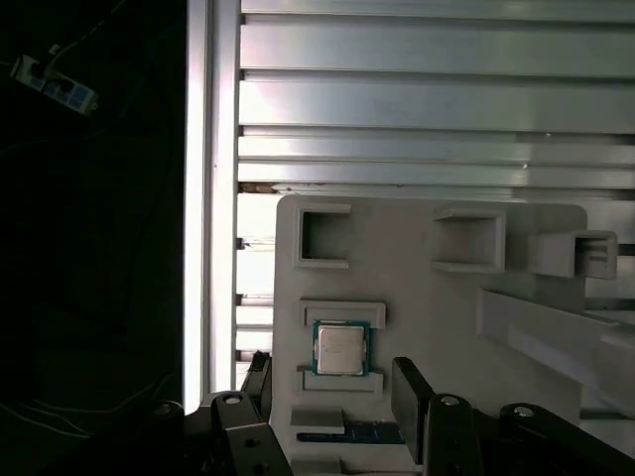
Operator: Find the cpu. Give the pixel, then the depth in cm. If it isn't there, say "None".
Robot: 342,347, 25.9 cm
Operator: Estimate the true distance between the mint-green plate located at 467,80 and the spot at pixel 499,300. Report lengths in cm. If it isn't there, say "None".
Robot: None
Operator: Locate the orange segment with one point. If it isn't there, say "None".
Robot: None
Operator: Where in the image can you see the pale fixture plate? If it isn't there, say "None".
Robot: 427,288
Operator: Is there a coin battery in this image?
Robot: no
